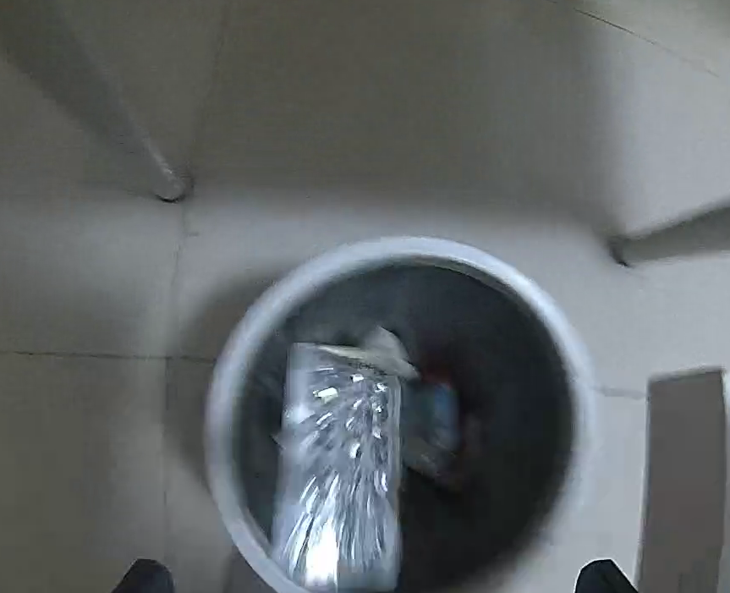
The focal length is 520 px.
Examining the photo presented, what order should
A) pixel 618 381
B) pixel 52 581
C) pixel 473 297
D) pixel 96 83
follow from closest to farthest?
pixel 96 83
pixel 473 297
pixel 52 581
pixel 618 381

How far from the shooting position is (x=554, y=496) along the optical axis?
0.313 m

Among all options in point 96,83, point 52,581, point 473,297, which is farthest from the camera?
point 52,581

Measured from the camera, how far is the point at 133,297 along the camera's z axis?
1.726 ft

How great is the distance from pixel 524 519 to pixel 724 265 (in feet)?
1.916

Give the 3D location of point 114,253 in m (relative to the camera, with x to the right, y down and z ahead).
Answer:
(-0.274, -0.059, 0.528)

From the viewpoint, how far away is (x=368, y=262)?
309 millimetres

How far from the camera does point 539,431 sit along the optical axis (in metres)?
0.349

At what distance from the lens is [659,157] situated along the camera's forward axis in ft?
2.145

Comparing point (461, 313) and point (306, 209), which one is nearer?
point (461, 313)

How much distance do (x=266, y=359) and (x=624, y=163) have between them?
57.0 centimetres

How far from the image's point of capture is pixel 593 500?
580mm

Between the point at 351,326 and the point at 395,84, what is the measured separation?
0.341 m

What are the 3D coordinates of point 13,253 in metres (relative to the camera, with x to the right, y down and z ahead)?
(-0.407, -0.075, 0.510)

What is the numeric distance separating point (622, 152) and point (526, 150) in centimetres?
15.6

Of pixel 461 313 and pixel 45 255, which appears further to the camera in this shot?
pixel 45 255

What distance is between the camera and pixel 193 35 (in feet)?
1.888

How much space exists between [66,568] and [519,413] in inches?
20.86

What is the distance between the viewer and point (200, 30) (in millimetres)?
577

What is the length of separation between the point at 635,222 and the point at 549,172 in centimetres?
14.1

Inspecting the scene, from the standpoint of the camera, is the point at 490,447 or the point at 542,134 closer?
the point at 490,447

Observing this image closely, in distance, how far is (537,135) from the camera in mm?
622

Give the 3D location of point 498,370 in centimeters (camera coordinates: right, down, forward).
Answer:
(10.3, 5.5, 38.9)
